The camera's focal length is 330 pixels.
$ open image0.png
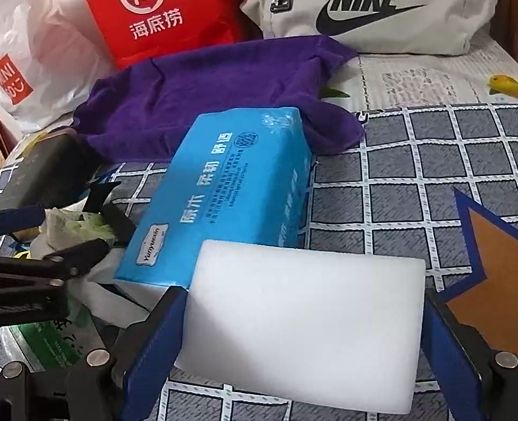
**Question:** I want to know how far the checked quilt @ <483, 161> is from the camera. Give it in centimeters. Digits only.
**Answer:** 21.8

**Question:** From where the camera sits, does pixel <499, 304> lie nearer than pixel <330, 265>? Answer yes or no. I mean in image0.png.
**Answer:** no

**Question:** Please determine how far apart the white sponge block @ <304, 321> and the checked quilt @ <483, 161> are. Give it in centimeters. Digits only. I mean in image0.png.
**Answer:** 21.9

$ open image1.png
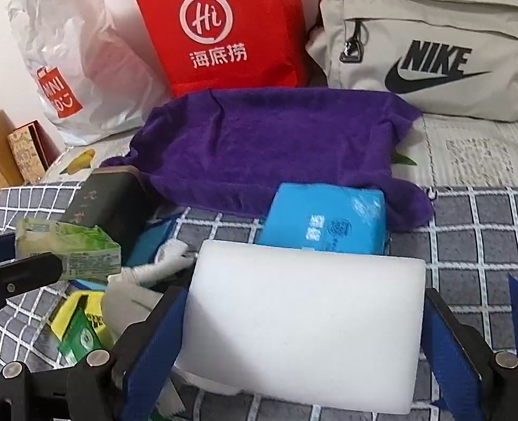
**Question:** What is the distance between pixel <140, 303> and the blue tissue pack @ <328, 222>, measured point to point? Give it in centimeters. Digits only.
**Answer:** 15.4

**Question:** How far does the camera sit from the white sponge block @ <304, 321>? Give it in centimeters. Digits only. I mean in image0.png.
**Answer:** 9.5

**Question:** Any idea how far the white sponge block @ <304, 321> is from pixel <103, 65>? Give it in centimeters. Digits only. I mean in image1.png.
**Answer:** 51.7

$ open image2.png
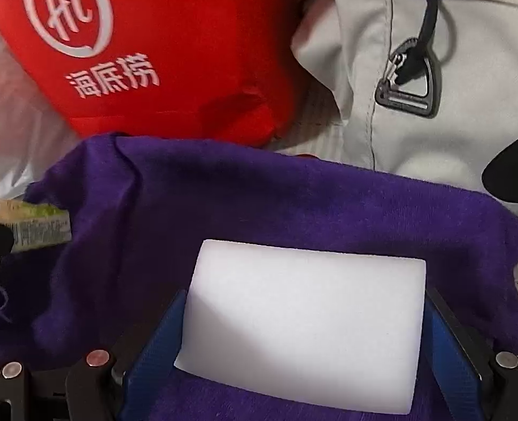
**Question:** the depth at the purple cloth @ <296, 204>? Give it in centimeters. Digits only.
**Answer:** 19.9

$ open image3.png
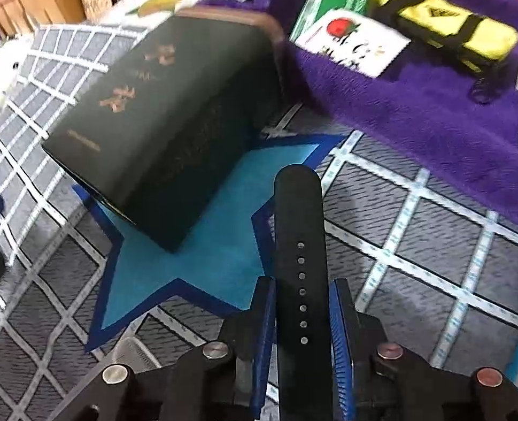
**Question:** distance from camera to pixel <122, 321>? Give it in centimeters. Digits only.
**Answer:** 15.2

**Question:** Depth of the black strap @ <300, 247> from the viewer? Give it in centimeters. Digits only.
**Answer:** 13.0

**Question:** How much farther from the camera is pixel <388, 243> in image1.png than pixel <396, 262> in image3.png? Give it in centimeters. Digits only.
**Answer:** 12.8

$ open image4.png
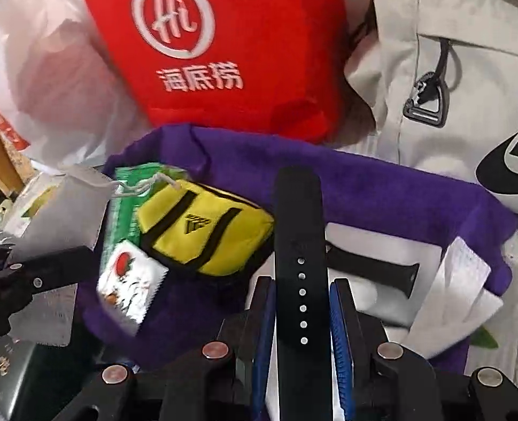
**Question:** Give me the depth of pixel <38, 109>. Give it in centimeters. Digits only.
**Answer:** 30.2

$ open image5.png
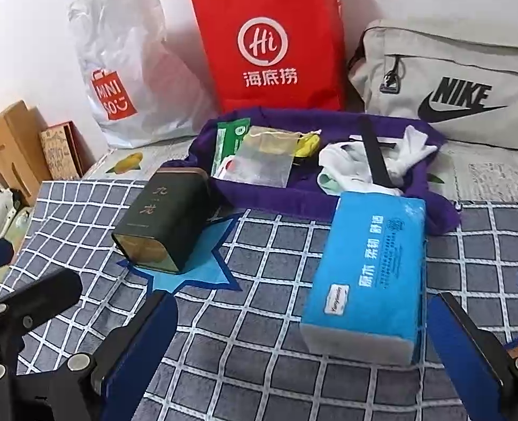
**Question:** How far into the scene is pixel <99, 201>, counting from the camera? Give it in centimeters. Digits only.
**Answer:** 49.8

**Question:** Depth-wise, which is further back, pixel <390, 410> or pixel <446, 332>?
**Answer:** pixel <390, 410>

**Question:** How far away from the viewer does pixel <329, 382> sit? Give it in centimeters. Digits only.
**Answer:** 24.0

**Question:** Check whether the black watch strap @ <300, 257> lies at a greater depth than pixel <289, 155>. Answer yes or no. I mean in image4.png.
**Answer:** no

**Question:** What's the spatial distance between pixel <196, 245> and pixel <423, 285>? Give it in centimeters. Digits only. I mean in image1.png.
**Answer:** 26.3

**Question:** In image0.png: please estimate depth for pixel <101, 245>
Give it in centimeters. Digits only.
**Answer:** 20.3

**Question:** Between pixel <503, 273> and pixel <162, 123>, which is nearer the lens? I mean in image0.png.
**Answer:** pixel <503, 273>

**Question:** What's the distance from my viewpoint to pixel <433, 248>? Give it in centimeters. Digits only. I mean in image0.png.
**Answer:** 19.2

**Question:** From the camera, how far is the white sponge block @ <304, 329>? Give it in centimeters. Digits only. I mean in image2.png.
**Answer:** 9.4

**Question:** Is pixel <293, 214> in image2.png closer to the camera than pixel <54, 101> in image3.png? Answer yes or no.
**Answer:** yes

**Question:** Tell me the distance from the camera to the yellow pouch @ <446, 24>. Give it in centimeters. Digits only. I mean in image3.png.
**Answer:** 16.5

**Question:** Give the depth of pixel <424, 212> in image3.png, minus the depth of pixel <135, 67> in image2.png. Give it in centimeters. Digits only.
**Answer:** -4.7

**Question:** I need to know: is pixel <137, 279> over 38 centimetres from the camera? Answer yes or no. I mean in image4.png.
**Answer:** no

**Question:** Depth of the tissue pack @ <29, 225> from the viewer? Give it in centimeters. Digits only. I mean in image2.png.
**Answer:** 17.4

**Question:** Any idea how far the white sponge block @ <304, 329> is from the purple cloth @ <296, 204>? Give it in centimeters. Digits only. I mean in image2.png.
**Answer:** 11.3

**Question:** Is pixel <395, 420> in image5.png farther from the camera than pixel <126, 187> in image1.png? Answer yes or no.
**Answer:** no

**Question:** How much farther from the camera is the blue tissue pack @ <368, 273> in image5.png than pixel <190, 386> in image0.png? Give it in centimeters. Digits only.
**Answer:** 7.0

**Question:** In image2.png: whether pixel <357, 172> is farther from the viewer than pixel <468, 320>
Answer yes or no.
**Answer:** yes

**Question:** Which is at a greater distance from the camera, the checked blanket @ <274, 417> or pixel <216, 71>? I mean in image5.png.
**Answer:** pixel <216, 71>

